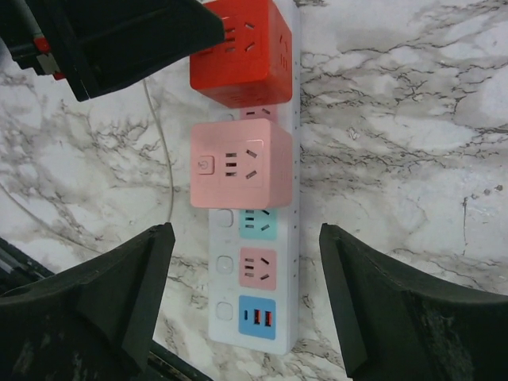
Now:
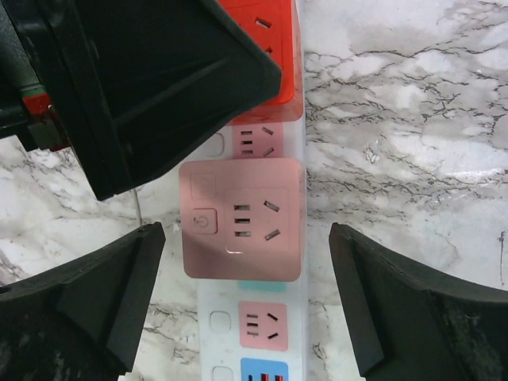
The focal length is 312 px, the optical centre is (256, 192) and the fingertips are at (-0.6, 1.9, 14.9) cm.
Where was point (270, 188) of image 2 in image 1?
[251, 140]
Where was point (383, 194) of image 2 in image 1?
[363, 165]
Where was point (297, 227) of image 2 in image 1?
[268, 169]
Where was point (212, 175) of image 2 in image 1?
[212, 131]
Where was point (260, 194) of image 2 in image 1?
[244, 145]
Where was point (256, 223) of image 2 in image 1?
[240, 166]
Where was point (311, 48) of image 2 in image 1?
[307, 49]
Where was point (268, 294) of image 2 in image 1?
[262, 241]
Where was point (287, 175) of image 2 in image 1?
[263, 130]
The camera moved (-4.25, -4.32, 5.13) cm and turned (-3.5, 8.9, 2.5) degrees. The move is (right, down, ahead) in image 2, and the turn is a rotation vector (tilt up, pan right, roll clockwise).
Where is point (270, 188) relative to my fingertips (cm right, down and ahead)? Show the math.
Same point in image 1: (251, 140)
Lens distortion: small
With the camera's turn undone = (251, 140) rotated by (3.5, -8.9, -2.5) degrees = (199, 121)
Disparity in x = 199 - 270 = -71 px
Pixels from centre = 199 - 256 = -57 px
Depth = (focal length * move right - pixels from centre * move ahead) / disparity = (312 * (-4.25) - (-57) * 5.13) / (-71) = (-1326 - (-292.41)) / (-71) = -1033.59 / (-71) = 14.6 cm
Right of the camera = (x - centre x) * depth / focal length = (270 - 256) * 14.6 / 312 = 0.7 cm
Down from the camera = (y - centre y) * depth / focal length = (188 - 192) * 14.6 / 312 = -0.2 cm
Offset = (right, down, depth) - fingertips = (0.7, -0.2, 14.6) - (-0.6, 1.9, 14.9) = (1.3, -2.1, -0.3) cm
Between the fingers? maybe
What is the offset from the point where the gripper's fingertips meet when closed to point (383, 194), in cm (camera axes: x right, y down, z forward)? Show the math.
Same point in image 1: (363, 165)
Lens distortion: small
With the camera's turn undone = (363, 165) rotated by (3.5, -8.9, -2.5) degrees = (310, 144)
Disparity in x = 310 - 383 = -73 px
Pixels from centre = 310 - 256 = 54 px
Depth = (focal length * move right - pixels from centre * move ahead) / disparity = (312 * (-4.25) - 54 * 5.13) / (-73) = (-1326 - 277.02) / (-73) = -1603.02 / (-73) = 22.0 cm
Right of the camera = (x - centre x) * depth / focal length = (383 - 256) * 22.0 / 312 = 9.0 cm
Down from the camera = (y - centre y) * depth / focal length = (194 - 192) * 22.0 / 312 = 0.1 cm
Offset = (right, down, depth) - fingertips = (9.0, 0.1, 22.0) - (-0.6, 1.9, 14.9) = (9.6, -1.8, 7.1) cm
Between the fingers? no
